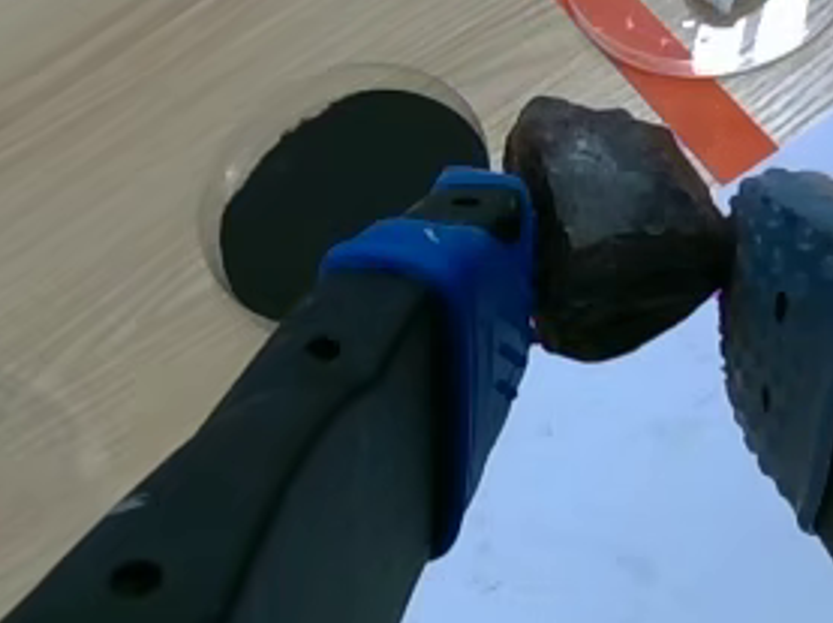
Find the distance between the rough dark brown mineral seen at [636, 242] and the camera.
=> 137 mm.
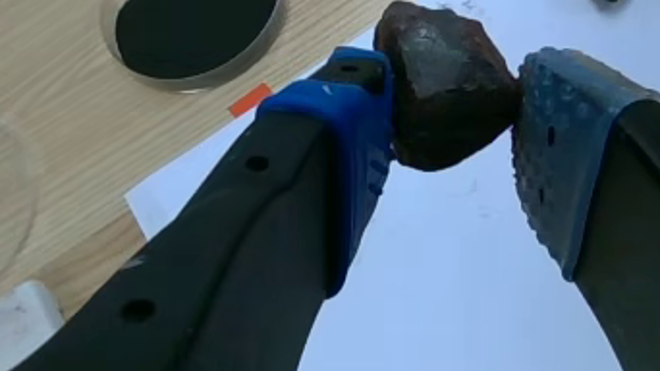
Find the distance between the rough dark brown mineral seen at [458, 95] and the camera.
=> 144 mm.
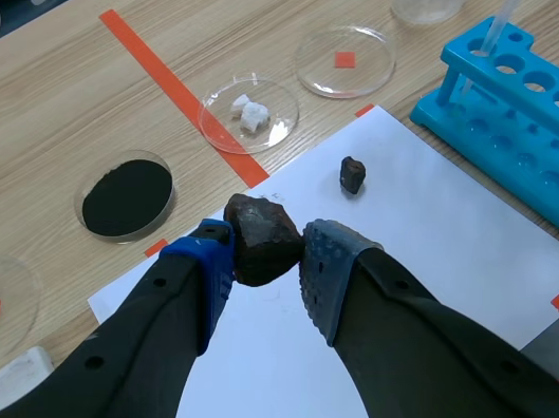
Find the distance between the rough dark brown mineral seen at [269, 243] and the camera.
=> 137 mm.
